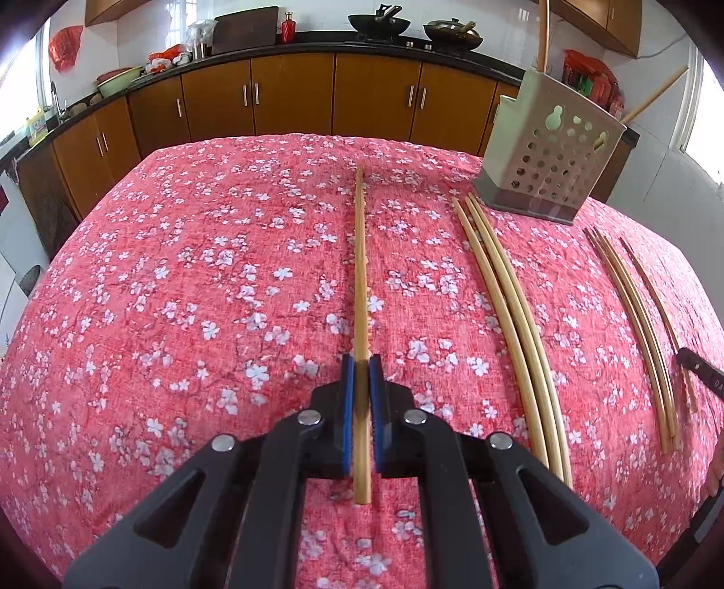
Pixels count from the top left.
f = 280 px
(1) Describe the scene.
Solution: A gripper holds a pale stick over a table covered with a floral cloth in a kitchen. More sticks lie to the right, near a perforated holder, and another gripper reaches in from the right edge. Behind the table is a dark counter with brown cabinets and pans on top.
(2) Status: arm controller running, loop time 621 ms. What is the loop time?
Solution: The loop time is 621 ms.
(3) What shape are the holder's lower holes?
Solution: Most of the lower holes in the holder are round.
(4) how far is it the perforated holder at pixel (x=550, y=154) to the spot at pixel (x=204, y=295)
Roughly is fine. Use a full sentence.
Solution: The distance of the perforated holder at pixel (x=550, y=154) from the spot at pixel (x=204, y=295) is about 29 centimetres.
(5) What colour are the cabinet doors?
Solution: Brown
